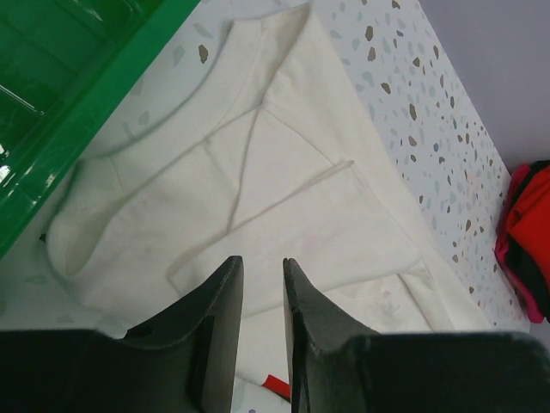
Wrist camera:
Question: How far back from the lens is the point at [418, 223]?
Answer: 0.409 meters.

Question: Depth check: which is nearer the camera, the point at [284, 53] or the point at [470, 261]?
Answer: The point at [284, 53].

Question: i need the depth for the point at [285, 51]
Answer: 0.277 meters.

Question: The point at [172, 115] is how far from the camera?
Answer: 0.209 meters.

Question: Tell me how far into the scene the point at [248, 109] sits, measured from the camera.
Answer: 0.249 meters.

